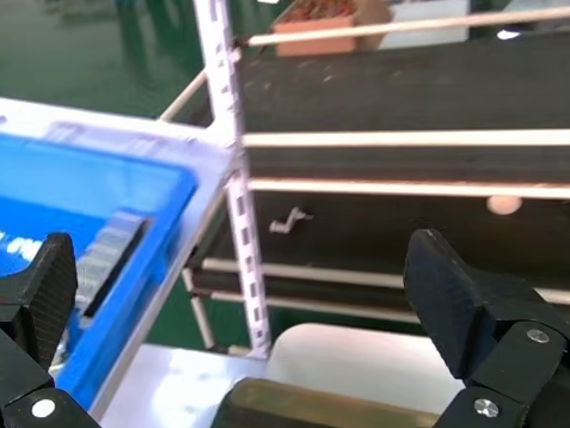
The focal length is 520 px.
Which is more close to camera, pixel column 417, row 128 or pixel column 569, row 243?
(A) pixel column 569, row 243
(B) pixel column 417, row 128
B

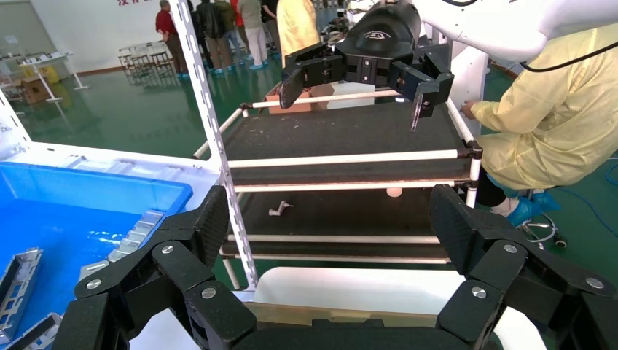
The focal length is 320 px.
Which is more close to camera, pixel column 35, row 179 or pixel column 139, row 314?
(A) pixel column 139, row 314
(B) pixel column 35, row 179
A

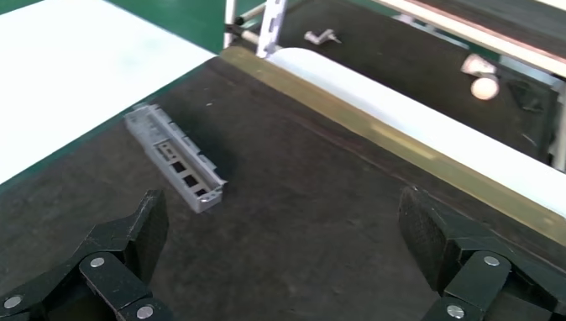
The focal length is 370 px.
Which is more close to camera, pixel column 225, row 74 or pixel column 204, row 266?
(A) pixel column 204, row 266
(B) pixel column 225, row 74
A

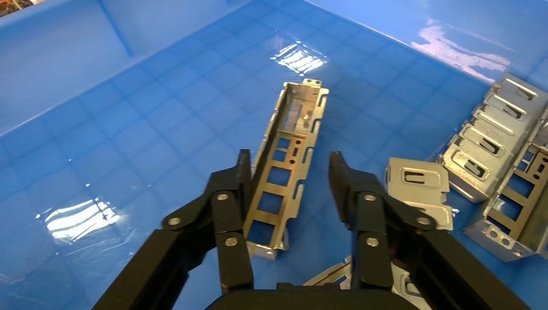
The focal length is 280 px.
Which is more close to camera, pixel column 73, row 212 or pixel column 57, row 139?
(A) pixel column 73, row 212
(B) pixel column 57, row 139
A

